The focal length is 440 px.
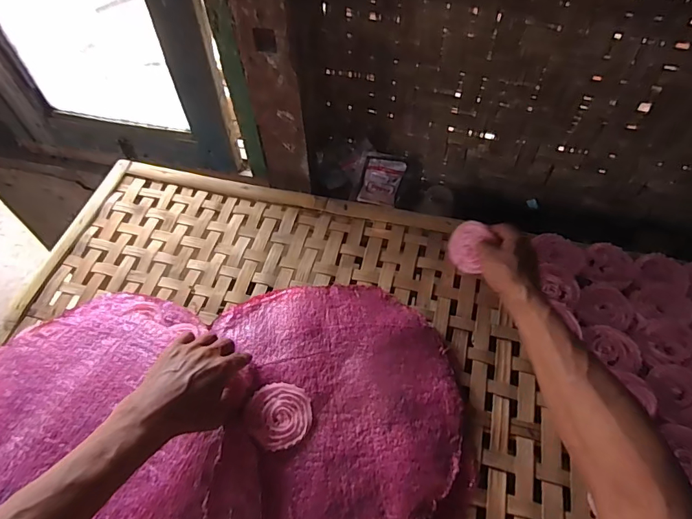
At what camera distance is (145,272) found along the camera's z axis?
0.65 meters

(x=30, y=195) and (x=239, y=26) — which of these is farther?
(x=30, y=195)

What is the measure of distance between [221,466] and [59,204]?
80.3cm

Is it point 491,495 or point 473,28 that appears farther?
point 473,28

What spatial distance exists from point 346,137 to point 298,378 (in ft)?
1.55

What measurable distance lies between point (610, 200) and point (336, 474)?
2.195 ft

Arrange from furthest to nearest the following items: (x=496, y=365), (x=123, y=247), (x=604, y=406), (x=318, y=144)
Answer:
(x=318, y=144)
(x=123, y=247)
(x=496, y=365)
(x=604, y=406)

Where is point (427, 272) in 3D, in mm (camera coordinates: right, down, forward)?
(120, 19, 642)

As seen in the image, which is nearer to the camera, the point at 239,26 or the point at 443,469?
the point at 443,469

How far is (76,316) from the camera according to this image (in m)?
0.58

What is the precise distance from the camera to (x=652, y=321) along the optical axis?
574 millimetres

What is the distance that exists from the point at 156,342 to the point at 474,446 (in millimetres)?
402

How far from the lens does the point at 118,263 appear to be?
65.8 cm

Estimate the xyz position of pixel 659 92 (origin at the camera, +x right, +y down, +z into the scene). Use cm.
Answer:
(43.2, -23.1, 60.3)

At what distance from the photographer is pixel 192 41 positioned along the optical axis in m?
0.66

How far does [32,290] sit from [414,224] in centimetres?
56.9

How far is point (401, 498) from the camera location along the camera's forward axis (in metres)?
0.46

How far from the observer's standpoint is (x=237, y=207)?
72.2 centimetres

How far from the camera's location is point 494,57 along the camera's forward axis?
63.6 centimetres

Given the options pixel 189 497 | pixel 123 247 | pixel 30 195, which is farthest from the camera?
pixel 30 195

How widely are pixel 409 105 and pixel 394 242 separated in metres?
0.25

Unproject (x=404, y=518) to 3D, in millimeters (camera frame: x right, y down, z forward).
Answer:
(61, 270, 456)

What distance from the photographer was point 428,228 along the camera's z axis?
688 mm
